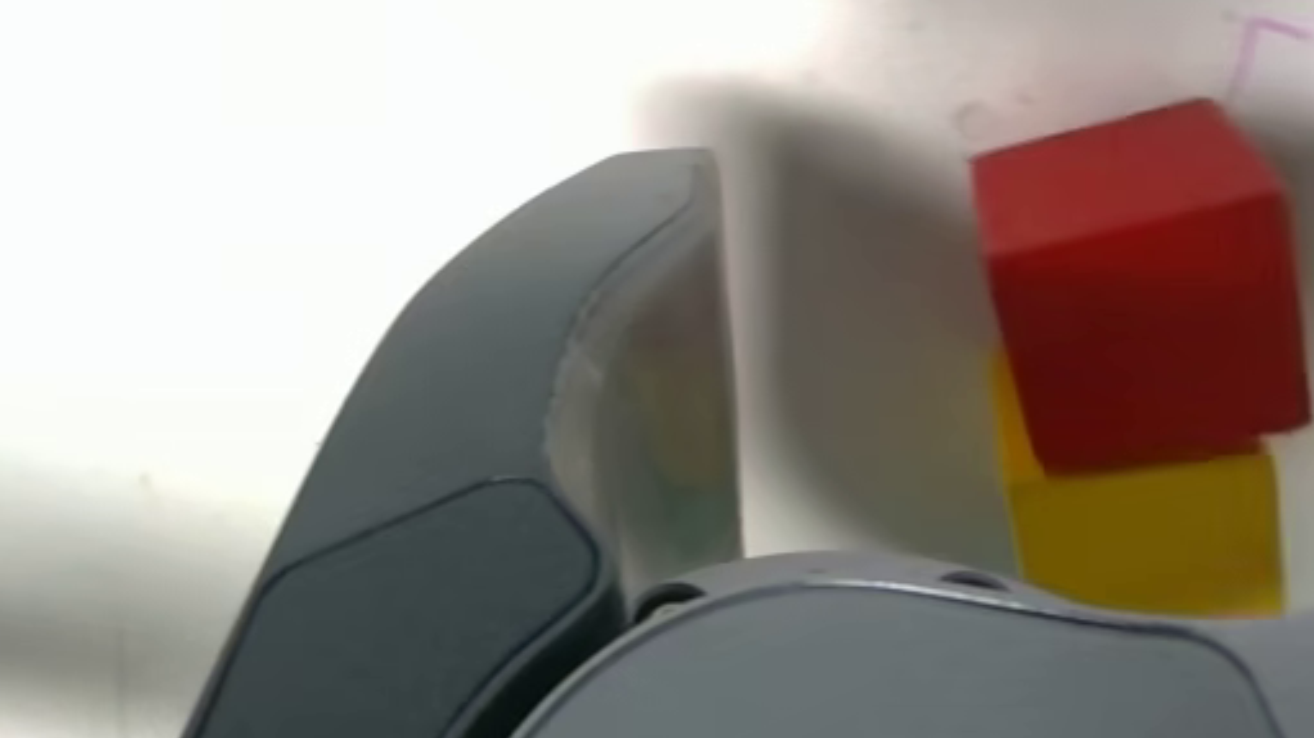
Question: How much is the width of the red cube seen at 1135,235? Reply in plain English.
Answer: Something like 3.8 cm.

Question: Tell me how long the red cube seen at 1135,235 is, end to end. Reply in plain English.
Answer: About 5.5 cm, I think.

